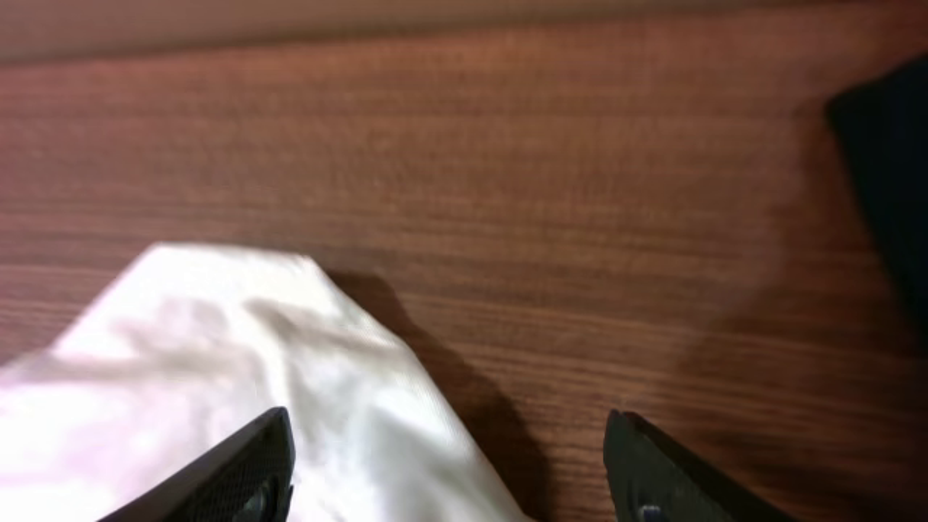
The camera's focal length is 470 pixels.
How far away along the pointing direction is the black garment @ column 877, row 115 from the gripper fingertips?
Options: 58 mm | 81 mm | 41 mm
58 mm

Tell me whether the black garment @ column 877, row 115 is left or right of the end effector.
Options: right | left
right

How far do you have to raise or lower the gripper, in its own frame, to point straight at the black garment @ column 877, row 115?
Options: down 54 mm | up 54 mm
up 54 mm

